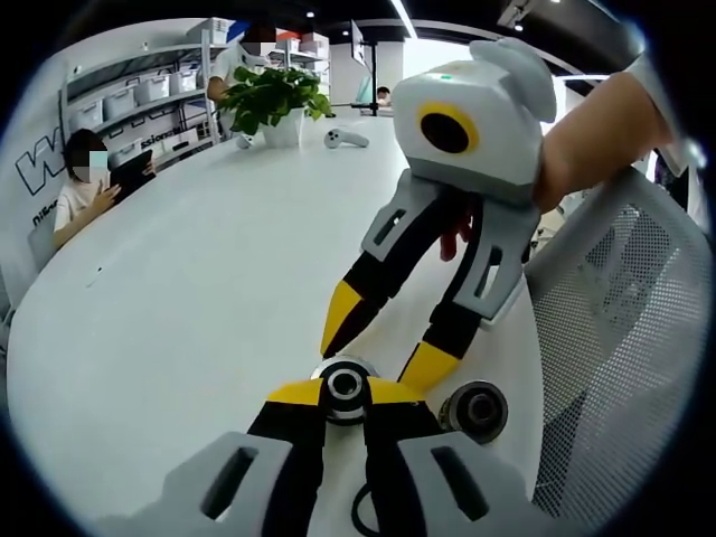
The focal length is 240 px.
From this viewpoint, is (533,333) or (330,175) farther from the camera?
(330,175)

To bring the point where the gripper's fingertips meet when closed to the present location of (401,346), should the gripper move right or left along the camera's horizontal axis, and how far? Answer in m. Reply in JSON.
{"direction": "right", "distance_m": 0.029}

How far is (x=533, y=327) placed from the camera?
16.6 centimetres

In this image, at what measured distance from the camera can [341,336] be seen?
14.1 centimetres

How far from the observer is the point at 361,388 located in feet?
0.403

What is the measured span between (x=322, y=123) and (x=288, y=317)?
128.2 centimetres

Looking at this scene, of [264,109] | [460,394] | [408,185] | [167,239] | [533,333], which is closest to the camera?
[460,394]

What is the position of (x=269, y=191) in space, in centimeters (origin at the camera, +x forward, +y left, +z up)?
(36.9, 14.6, 13.6)

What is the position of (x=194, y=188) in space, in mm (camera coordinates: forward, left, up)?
(435, 375, 195)

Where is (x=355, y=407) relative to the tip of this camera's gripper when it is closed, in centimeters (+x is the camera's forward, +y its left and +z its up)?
(0.1, 0.3, -1.7)

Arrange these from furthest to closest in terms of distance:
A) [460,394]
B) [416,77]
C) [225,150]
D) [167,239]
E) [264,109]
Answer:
[225,150] → [264,109] → [167,239] → [460,394] → [416,77]

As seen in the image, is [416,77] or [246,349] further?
[246,349]

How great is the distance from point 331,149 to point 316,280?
514 mm

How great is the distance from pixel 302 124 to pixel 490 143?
76.1 centimetres

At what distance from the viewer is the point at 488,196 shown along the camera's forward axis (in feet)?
0.348

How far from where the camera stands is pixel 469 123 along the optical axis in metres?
0.073

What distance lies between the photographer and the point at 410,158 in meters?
0.117

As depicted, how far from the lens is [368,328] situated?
0.564ft

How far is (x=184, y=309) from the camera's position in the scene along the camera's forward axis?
7.07 inches

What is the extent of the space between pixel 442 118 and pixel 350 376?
5.51 inches

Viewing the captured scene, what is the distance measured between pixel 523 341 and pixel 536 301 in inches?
3.25

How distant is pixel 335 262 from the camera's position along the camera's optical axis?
0.229 metres

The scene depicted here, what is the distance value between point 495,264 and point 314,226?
0.710ft

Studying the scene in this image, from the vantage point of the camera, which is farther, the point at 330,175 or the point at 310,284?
the point at 330,175

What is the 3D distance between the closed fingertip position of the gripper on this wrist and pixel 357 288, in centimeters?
5.4

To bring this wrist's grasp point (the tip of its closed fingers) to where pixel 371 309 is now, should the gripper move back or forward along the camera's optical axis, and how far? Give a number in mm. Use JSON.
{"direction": "forward", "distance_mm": 23}

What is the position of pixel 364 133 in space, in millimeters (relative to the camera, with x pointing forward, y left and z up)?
(799, -35, 530)
